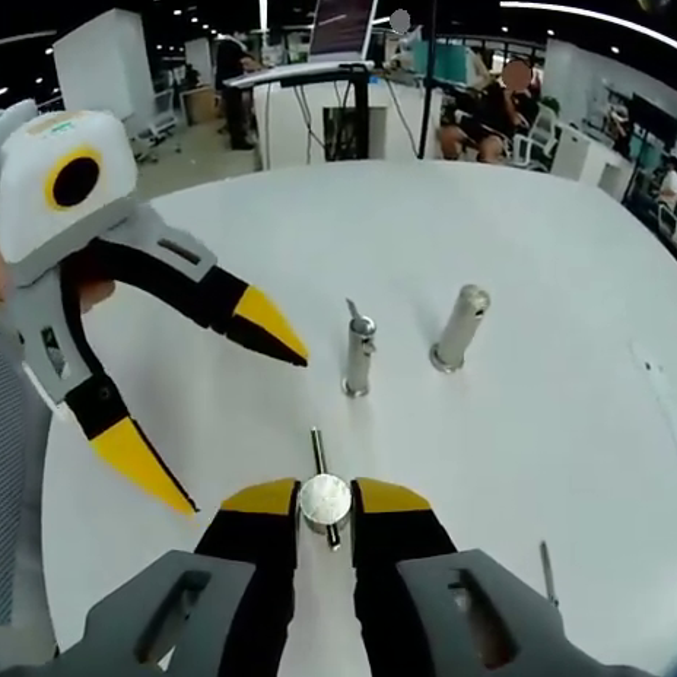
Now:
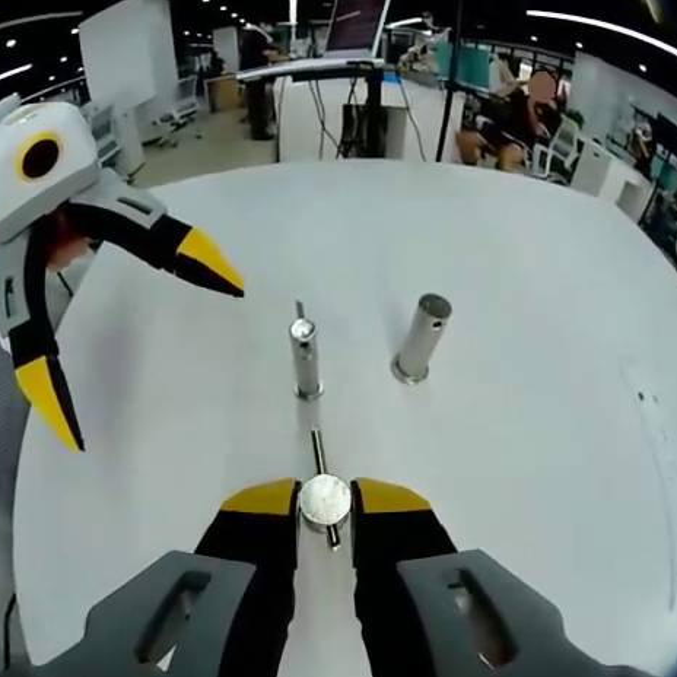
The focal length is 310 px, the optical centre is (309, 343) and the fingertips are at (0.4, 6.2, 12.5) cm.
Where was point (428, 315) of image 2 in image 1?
[470, 305]
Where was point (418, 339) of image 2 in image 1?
[457, 328]
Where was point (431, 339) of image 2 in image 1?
[471, 327]
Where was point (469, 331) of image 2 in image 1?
[493, 320]
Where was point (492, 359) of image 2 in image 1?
[518, 344]
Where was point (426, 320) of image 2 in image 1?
[468, 310]
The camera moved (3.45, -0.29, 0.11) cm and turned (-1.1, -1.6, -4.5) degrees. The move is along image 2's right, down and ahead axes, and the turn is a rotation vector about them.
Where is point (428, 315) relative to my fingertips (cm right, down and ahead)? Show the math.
In image 1: (470, 305)
Lens distortion: too large to triangulate
Depth ≈ 15.4 cm
Right of the camera ≈ 6.2 cm
Down from the camera ≈ -1.4 cm
Offset = (right, down, depth) - fingertips = (6.2, -1.4, 15.4) - (0.4, 6.2, 12.5) = (5.8, -7.6, 2.9) cm
Would closing now pinch that exact spot? no
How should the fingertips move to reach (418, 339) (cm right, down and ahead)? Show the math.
In image 1: (457, 328)
Lens distortion: too large to triangulate
Depth ≈ 17.0 cm
Right of the camera ≈ 6.2 cm
Down from the camera ≈ -0.2 cm
Offset = (right, down, depth) - fingertips = (6.2, -0.2, 17.0) - (0.4, 6.2, 12.5) = (5.8, -6.4, 4.5) cm
Would closing now pinch that exact spot? no
